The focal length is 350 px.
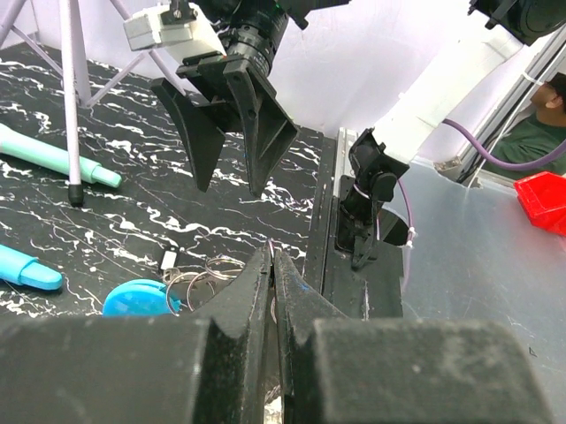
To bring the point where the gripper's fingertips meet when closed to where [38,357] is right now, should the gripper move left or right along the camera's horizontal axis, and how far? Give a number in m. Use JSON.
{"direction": "left", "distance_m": 0.020}

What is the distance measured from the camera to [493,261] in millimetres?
629

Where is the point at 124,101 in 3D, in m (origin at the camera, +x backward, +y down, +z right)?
(-0.690, -0.228, -0.306)

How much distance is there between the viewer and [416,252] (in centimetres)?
59.2

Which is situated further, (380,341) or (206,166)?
(206,166)

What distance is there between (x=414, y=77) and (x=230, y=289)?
2.482 ft

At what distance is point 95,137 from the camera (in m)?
0.590

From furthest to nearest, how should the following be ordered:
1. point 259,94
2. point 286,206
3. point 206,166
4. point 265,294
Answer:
point 286,206 > point 206,166 > point 259,94 > point 265,294

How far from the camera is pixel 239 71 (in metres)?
0.277

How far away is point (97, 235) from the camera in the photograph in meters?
0.454

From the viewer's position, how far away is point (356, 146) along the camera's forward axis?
54.2cm

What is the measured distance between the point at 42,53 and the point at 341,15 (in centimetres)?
53.4

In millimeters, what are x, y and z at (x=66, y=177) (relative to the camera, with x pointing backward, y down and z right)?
(-509, -55, -311)

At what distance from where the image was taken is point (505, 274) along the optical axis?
61.1cm

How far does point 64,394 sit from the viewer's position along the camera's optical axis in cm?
2.9

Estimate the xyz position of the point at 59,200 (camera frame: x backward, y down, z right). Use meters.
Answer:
(-0.478, -0.021, -0.302)

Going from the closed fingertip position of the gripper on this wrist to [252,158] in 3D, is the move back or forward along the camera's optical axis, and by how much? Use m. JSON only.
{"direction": "forward", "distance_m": 0.174}

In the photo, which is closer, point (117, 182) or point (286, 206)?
point (117, 182)

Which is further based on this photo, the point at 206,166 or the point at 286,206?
the point at 286,206

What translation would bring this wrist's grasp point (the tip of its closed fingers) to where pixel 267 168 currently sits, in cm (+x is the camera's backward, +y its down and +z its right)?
(-19.2, -6.4, -0.7)

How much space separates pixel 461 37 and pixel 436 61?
1.45 inches

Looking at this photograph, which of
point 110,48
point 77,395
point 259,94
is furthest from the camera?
point 110,48

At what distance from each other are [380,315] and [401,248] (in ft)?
0.501

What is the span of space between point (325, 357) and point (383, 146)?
49.7cm

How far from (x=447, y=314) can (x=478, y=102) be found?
48.2 cm

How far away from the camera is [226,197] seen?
56.6 centimetres

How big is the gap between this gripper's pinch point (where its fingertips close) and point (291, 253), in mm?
369
